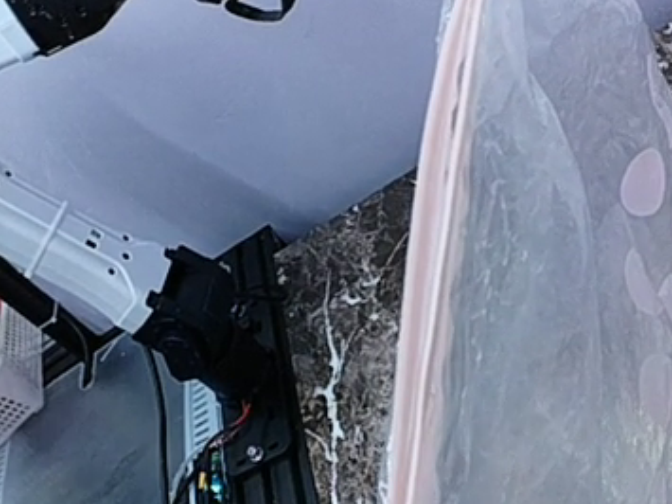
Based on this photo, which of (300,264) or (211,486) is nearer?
(211,486)

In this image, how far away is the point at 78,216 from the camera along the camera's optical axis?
478 mm

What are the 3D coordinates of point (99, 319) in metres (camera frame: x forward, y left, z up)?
(0.799, 0.306, -0.083)

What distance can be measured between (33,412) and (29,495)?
5.01 inches

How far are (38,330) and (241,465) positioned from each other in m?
0.46

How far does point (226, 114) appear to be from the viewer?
2.142ft

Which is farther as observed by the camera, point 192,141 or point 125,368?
point 125,368

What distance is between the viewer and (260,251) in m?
0.73

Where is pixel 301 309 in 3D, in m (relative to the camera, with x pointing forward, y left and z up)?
(0.635, 0.034, -0.056)

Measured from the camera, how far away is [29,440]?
76.4 centimetres

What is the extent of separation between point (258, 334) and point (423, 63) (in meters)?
0.32

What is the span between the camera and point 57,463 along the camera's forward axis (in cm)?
70.0

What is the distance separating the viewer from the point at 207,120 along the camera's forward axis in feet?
2.14

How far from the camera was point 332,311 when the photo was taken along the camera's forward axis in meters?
0.61

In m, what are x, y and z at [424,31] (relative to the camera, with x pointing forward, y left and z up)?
(0.633, -0.088, 0.225)

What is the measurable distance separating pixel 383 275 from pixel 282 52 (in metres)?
0.24

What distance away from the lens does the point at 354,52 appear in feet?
2.09

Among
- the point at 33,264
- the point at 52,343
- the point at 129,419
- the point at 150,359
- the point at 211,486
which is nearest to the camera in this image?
the point at 33,264

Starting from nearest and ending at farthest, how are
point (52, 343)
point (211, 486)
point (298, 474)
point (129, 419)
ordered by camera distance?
point (298, 474) → point (211, 486) → point (129, 419) → point (52, 343)

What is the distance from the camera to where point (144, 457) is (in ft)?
2.03

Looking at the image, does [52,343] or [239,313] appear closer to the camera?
[239,313]

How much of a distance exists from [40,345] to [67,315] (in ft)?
0.35

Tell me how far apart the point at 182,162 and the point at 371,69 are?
220 millimetres
